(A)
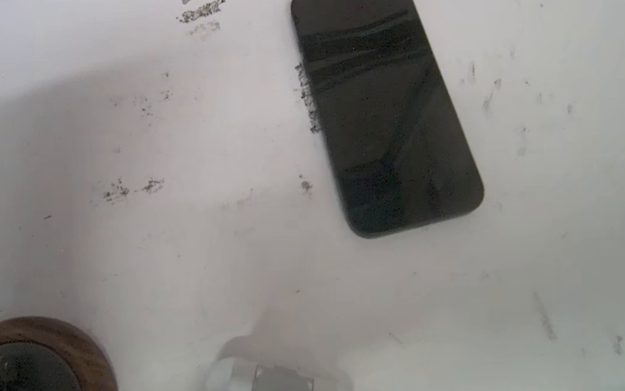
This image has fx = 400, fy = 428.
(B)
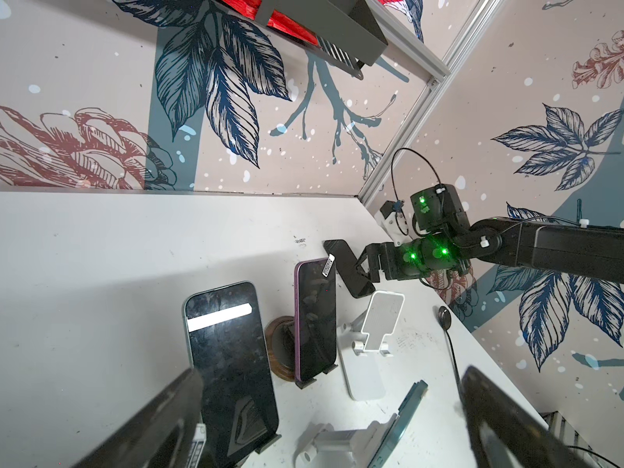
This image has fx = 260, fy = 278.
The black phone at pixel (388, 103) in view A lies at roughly twenty-three centimetres from the camera.
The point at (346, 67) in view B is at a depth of forty-one centimetres.
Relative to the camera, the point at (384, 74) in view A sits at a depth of twenty-three centimetres.
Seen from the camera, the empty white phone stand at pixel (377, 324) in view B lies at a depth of forty-one centimetres.
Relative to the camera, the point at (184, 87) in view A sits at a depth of twenty-three centimetres.
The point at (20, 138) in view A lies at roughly twenty-two centimetres from the camera.
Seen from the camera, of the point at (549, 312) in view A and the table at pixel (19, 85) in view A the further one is the table at pixel (19, 85) in view A.
